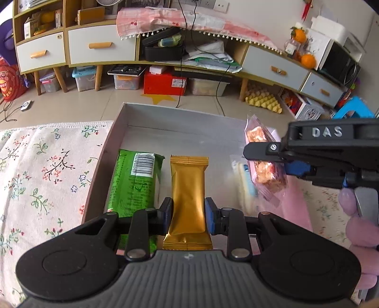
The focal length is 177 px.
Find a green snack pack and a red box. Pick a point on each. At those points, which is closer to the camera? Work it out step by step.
Green snack pack: at (135, 182), depth ≈ 16.1 cm
Red box: at (164, 82), depth ≈ 86.2 cm
Compare the depths: 16.1 < 86.2
Closer: green snack pack
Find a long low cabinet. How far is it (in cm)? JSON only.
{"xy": [102, 47], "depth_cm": 64.5}
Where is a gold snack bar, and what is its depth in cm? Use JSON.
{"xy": [188, 189], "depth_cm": 15.5}
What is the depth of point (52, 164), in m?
0.196
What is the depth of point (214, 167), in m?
0.254
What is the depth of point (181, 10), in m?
0.633
